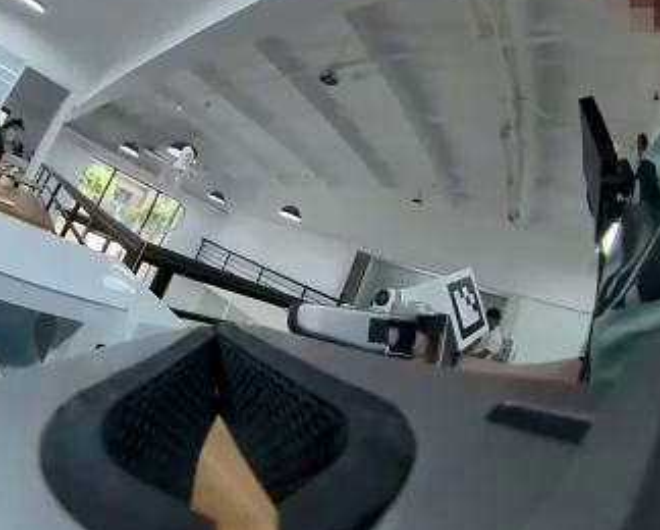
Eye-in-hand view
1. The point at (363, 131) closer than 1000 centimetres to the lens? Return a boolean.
True
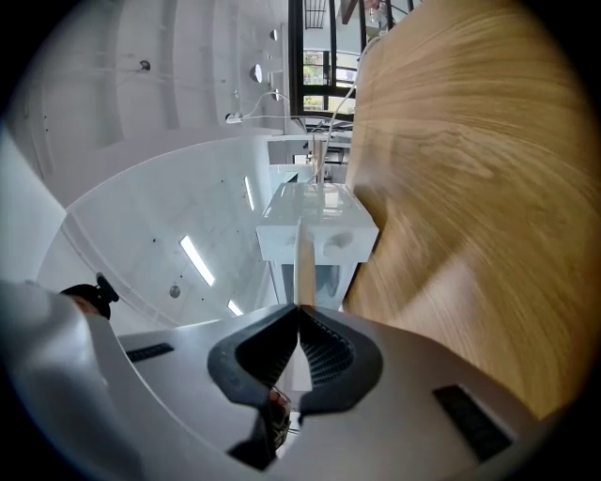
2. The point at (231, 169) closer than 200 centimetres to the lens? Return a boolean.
False
